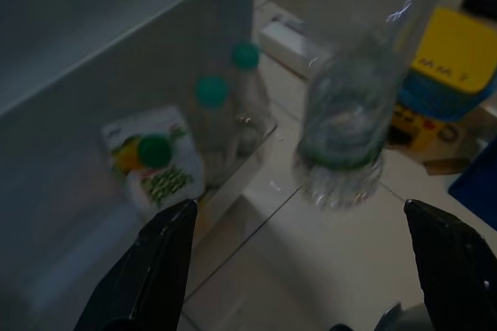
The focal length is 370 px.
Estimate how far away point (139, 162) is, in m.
0.294
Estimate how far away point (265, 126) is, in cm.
46.5
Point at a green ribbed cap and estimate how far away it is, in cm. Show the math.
Location: (245, 52)
Edge pixels: (232, 56), (258, 56)
Span in the image = 258 - 232 = 26 px
Real span ≈ 2.7 cm
Depth = focal length * real span / span in the image = 370 * 2.7 / 26 = 38.4 cm
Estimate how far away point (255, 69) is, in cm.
38.1
